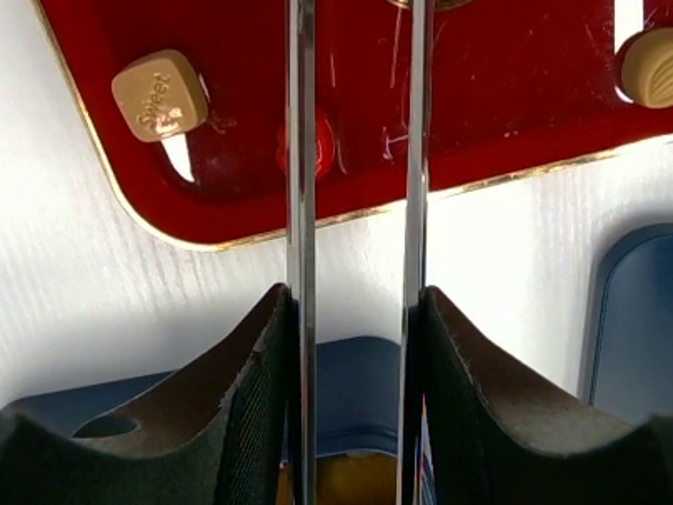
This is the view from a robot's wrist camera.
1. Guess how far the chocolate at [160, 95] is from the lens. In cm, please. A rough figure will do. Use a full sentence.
The camera is separated from the chocolate at [160, 95] by 21 cm.
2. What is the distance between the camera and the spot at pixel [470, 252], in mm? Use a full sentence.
The spot at pixel [470, 252] sits 240 mm from the camera.
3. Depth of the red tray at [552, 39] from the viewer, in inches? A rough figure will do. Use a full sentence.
The depth of the red tray at [552, 39] is 8 in.
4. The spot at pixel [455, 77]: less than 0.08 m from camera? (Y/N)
N
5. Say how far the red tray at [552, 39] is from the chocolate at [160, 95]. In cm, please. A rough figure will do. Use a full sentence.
The distance from the red tray at [552, 39] to the chocolate at [160, 95] is 13 cm.
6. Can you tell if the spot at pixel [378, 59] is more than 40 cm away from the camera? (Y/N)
N
